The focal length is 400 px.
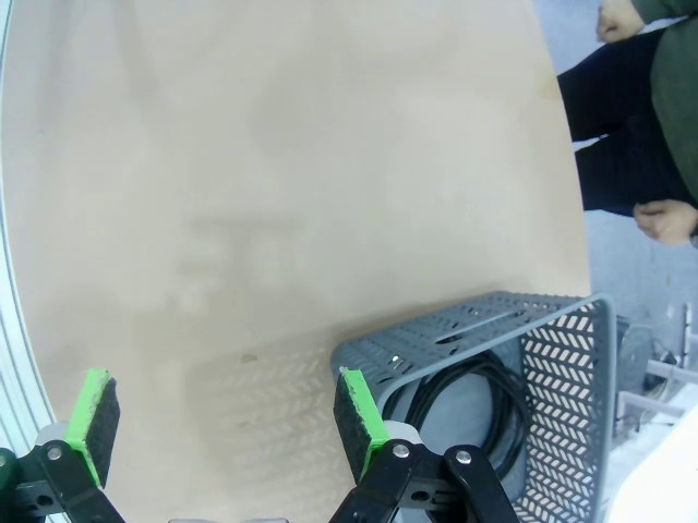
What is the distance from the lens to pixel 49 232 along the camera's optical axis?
10.13 inches

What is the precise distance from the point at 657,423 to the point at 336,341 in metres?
1.777

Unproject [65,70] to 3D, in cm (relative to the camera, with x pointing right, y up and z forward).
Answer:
(-24.4, 17.2, 24.8)

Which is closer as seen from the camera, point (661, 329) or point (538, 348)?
point (538, 348)

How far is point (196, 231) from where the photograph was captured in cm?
29.4

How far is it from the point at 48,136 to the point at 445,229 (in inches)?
14.23

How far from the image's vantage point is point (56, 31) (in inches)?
9.42

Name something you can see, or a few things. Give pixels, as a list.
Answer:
- coiled cable (480, 404)

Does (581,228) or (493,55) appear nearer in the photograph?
(493,55)

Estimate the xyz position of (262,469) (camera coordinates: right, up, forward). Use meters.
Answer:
(-0.078, -0.180, 0.320)

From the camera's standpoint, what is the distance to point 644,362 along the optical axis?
43.81 inches

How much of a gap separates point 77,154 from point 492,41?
0.413m

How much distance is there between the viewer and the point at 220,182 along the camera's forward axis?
0.971ft

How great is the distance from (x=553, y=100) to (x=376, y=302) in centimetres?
30.7

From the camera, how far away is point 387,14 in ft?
1.061

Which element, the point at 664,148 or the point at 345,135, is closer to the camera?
the point at 345,135

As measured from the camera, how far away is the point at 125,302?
0.921 ft

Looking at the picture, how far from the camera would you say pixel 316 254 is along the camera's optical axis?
0.321 meters
